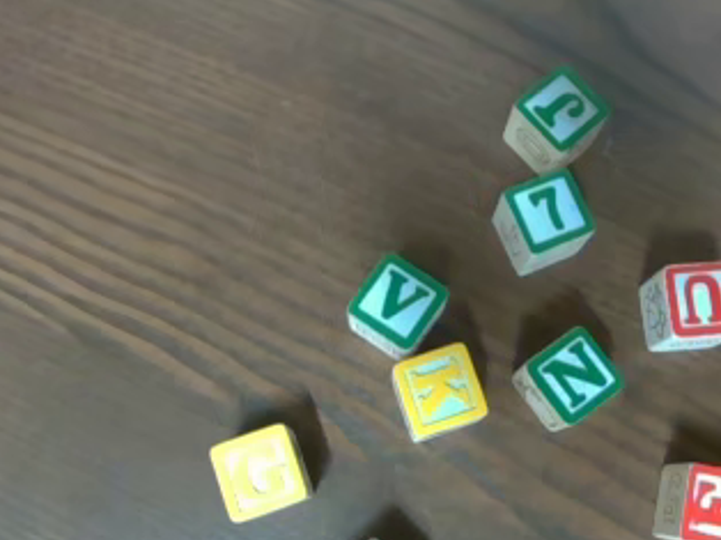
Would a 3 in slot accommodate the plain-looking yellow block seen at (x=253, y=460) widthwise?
Yes

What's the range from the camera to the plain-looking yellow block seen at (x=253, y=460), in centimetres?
Maybe 28.2 cm.

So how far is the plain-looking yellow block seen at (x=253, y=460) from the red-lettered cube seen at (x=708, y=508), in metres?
They're about 0.173 m apart.

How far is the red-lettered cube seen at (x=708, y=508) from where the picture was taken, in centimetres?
28.3 cm.

